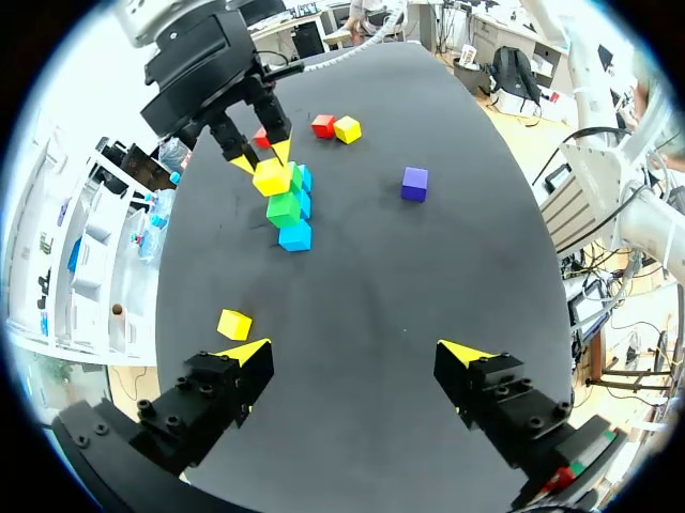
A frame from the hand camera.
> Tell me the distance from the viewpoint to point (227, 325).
roughly 24.1 cm
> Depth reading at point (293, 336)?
roughly 25.3 cm
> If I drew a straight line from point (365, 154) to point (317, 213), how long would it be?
roughly 11.9 cm
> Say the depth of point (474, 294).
roughly 23.0 cm
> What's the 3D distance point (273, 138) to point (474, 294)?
roughly 26.8 cm
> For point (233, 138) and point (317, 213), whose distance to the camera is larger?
point (317, 213)
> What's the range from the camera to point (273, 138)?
roughly 18.0 cm
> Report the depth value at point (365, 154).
roughly 31.3 cm
